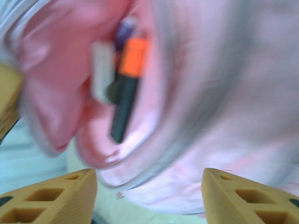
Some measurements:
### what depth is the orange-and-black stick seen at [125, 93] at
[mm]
I'd say 174 mm.

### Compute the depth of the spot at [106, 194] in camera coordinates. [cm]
Roughly 48.0 cm from the viewpoint.

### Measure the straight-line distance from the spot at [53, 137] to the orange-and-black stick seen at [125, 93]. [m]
Straight line: 0.079 m.

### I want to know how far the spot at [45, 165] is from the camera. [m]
The camera is 0.655 m from the spot at [45, 165].

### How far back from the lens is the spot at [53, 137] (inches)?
Roughly 6.8 in from the viewpoint.

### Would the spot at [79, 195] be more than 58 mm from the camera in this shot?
yes

